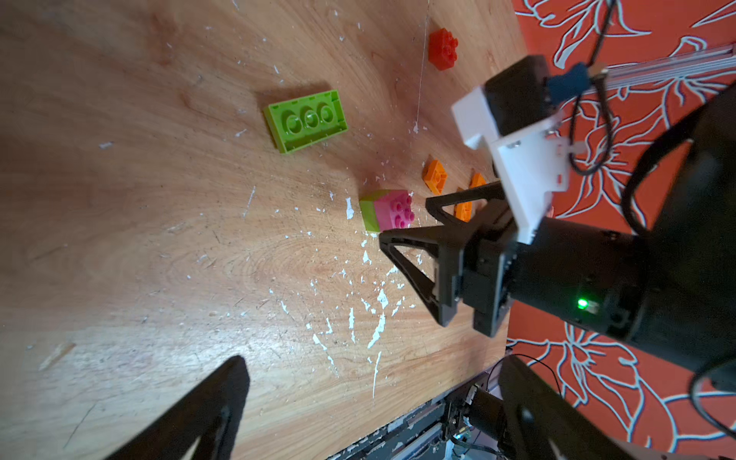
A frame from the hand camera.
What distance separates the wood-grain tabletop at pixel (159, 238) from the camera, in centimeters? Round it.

The wood-grain tabletop at pixel (159, 238) sits about 15 cm away.

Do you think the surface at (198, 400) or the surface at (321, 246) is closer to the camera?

The surface at (198, 400) is nearer.

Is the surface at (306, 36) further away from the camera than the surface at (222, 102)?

Yes

